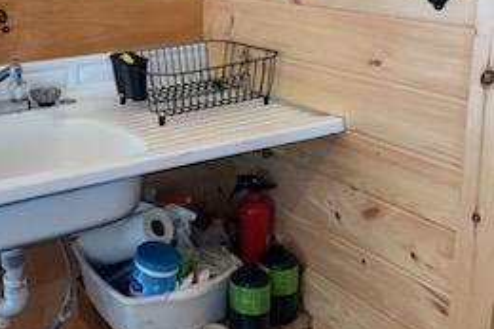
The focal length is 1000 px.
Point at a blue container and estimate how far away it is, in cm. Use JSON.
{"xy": [154, 270], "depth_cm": 236.9}
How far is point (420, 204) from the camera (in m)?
2.18
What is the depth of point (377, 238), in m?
2.31
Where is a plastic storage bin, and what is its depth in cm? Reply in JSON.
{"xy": [156, 309], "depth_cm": 237.6}
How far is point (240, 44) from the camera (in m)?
2.68
